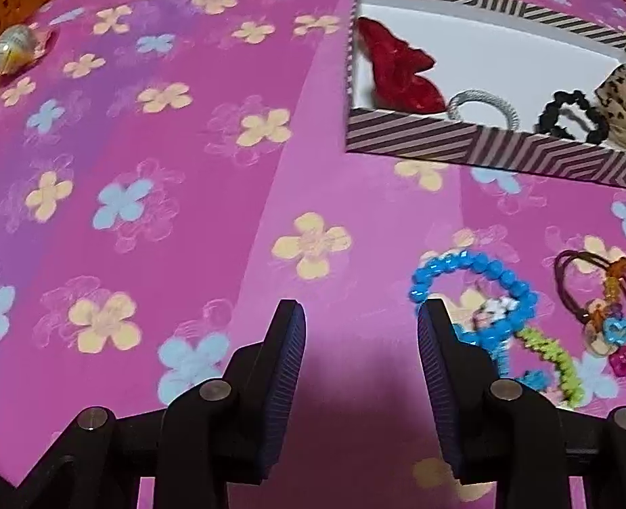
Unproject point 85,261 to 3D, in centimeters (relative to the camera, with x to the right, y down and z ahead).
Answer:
(-13.2, 0.7, 21.5)

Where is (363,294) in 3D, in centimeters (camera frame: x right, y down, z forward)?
(2.5, 2.0, 21.0)

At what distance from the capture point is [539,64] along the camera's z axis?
1.079 feet

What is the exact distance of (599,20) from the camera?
42.5 centimetres

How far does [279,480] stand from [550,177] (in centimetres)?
25.4

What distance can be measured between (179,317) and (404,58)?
0.241 meters

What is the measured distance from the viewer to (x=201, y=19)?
13.68 inches

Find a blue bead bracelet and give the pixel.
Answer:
[472,284]

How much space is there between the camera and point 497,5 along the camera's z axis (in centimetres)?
34.3

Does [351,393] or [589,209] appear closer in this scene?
[351,393]

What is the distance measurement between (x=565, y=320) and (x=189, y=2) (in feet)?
1.392

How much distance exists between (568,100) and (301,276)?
0.259m

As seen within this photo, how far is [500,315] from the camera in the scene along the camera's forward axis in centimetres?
19.3

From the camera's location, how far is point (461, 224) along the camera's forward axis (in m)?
0.233

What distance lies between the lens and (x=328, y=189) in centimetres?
24.5

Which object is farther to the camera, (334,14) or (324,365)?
(334,14)

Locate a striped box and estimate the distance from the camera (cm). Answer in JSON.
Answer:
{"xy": [526, 148], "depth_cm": 23.2}

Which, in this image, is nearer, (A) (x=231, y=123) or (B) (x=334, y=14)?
(A) (x=231, y=123)

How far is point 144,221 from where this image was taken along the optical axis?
22.9cm
